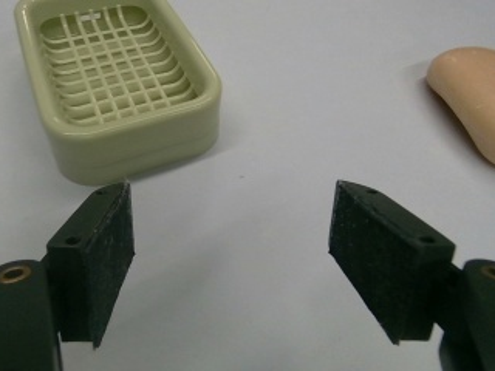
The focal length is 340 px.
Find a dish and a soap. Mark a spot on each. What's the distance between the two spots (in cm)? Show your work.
Dish: at (116, 81), depth ≈ 18.5 cm
Soap: at (489, 101), depth ≈ 18.1 cm
Offset in the image plane ≈ 20.4 cm
Depth offset = 18.5 - 18.1 = 0.4 cm
Total distance = sqrt(offset in the image plane^2 + depth offset^2) = sqrt(20.4^2 + 0.4^2) = 20.4 cm
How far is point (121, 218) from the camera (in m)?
0.090
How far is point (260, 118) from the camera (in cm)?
19.4
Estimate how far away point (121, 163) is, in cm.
15.6
